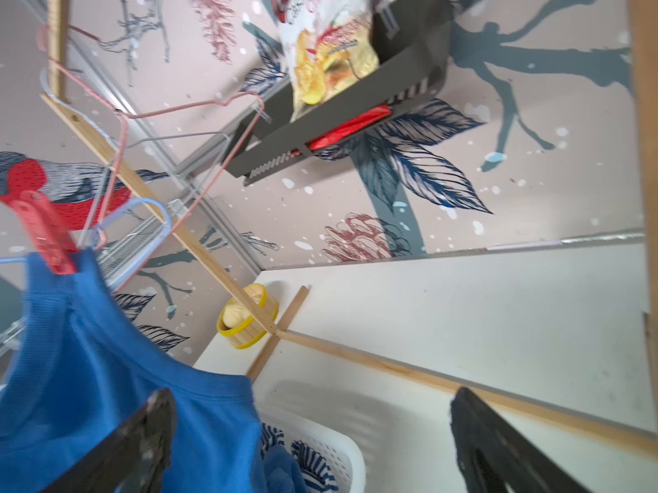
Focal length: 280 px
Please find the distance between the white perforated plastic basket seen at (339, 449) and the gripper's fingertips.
~274 millimeters

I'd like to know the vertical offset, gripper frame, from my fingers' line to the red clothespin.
14 millimeters up

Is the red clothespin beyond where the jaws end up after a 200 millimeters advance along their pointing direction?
Nope

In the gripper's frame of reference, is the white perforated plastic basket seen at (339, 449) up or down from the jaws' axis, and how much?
244 millimeters down

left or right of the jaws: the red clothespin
Left

